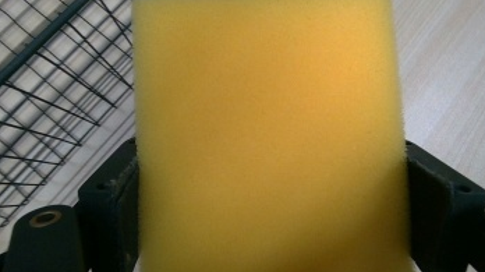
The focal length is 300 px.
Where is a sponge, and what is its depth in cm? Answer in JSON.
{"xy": [266, 137], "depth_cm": 7.2}
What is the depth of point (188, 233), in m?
0.073
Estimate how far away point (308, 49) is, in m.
0.071
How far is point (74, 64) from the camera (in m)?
0.169
